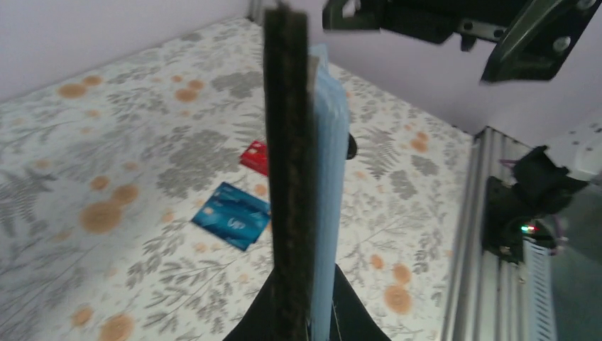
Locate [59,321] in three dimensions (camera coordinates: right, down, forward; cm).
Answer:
(-24.4, 15.2, 30.5)

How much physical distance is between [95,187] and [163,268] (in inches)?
6.07

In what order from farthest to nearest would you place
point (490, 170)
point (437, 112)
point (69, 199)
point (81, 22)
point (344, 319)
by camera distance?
point (437, 112), point (490, 170), point (81, 22), point (69, 199), point (344, 319)

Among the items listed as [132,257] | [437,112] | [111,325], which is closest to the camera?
[111,325]

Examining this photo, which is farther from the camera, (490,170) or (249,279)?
(490,170)

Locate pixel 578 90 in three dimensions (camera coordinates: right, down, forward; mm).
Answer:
(607, -173, 667)

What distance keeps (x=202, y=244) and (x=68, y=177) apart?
0.205 meters

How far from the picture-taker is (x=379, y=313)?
39.5 cm

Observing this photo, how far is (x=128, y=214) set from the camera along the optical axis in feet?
1.301

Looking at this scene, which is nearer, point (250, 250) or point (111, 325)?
point (111, 325)

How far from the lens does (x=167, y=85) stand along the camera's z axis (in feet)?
1.914

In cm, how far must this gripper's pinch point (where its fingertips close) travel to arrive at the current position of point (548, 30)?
17.7

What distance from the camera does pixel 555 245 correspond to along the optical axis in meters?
0.550

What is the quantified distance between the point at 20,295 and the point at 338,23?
39.8cm

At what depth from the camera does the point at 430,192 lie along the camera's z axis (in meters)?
0.573

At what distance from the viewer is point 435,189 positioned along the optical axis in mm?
582

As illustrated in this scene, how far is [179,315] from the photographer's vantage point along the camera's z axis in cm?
33.6

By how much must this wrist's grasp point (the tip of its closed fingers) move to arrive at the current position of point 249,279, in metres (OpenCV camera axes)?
(-0.067, 0.102, 0.286)

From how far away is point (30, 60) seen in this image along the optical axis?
1.540 feet

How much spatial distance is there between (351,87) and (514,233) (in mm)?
458

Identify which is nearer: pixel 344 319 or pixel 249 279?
pixel 344 319

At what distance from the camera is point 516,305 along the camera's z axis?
17.83 inches

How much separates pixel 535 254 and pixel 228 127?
0.584m

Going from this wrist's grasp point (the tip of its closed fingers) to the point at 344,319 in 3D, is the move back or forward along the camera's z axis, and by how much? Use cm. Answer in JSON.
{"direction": "back", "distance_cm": 3.4}

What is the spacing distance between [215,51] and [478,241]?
662 millimetres

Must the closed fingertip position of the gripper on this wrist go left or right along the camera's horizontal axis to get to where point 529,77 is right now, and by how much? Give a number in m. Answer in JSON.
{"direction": "right", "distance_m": 0.118}

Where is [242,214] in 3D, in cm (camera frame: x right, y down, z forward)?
(-8.5, 6.4, 43.9)
